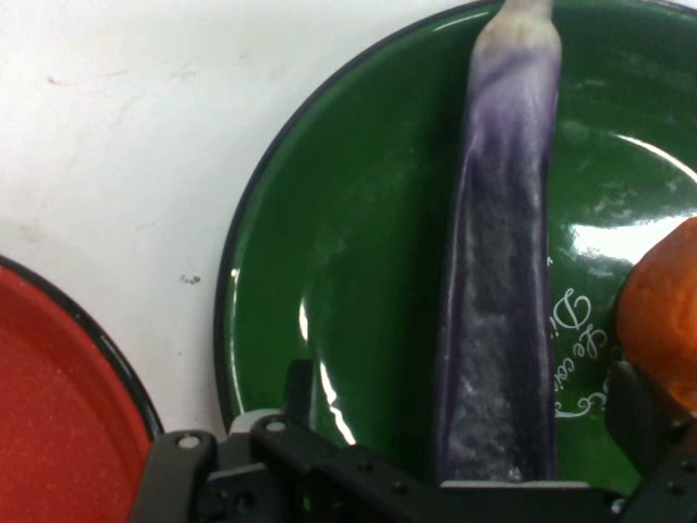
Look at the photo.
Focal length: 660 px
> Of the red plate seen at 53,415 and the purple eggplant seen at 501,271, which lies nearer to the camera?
The purple eggplant.
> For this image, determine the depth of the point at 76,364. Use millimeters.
222 millimeters.
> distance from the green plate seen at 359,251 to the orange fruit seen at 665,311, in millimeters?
101 millimeters.
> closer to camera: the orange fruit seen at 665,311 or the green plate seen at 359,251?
The orange fruit.
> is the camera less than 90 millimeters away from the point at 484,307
No.
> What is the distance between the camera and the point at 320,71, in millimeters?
263 millimeters.
